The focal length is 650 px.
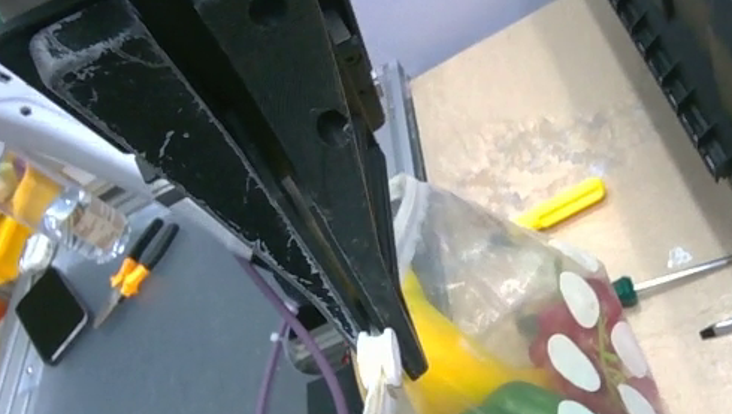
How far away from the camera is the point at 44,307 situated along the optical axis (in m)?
0.87

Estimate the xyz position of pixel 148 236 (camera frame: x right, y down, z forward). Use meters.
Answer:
(-0.250, 0.038, 0.816)

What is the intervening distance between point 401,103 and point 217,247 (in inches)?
9.98

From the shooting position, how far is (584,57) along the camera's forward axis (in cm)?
59.0

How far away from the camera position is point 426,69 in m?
0.76

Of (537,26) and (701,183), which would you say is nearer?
(701,183)

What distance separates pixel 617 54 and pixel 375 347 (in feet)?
1.58

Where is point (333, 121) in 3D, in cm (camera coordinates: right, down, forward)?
(-0.7, -2.0, 16.0)

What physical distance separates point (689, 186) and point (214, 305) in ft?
1.55

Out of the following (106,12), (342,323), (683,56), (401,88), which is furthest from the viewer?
(401,88)

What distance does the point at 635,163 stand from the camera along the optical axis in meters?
0.49

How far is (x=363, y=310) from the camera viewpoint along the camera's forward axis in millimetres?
179

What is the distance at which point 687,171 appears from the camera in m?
0.46

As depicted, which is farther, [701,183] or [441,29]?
[441,29]

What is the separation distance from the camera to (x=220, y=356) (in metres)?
0.64

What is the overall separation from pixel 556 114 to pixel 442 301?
381 millimetres

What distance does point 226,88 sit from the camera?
0.15m

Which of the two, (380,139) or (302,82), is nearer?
(302,82)

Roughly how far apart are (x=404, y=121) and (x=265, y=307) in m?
0.23

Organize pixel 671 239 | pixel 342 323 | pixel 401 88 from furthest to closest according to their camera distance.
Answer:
pixel 401 88 → pixel 671 239 → pixel 342 323

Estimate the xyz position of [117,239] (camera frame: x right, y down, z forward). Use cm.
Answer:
(-29.9, 4.3, 85.6)

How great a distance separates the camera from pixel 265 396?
1.888ft
